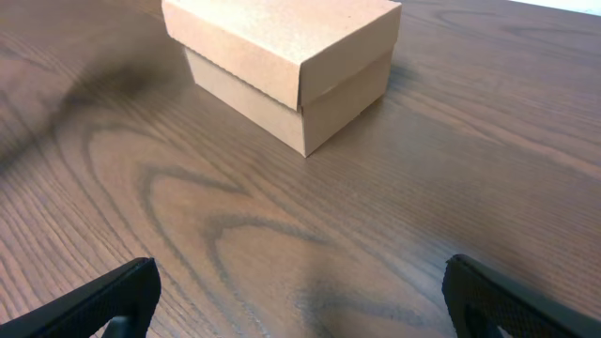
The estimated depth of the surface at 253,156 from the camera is 29.8 cm.
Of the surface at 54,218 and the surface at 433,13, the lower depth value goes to the surface at 54,218.
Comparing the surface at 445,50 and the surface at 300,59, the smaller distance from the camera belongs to the surface at 300,59.
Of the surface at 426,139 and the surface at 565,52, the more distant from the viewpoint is the surface at 565,52.
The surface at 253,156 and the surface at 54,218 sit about 18.0 cm from each other.
